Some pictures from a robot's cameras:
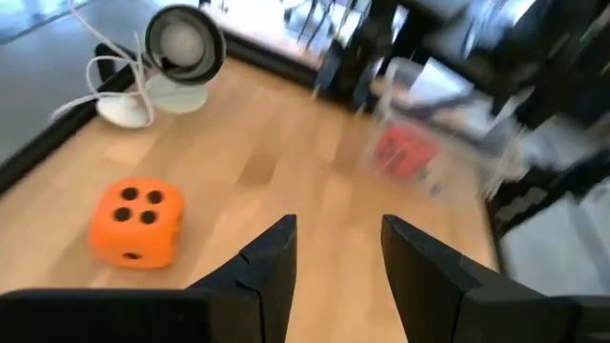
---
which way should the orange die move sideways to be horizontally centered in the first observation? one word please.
right

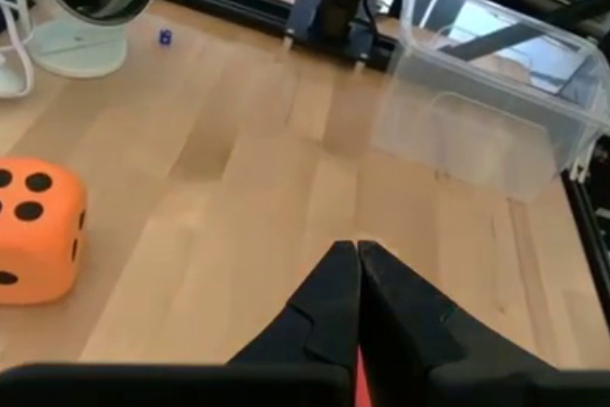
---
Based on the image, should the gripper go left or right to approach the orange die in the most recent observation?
left

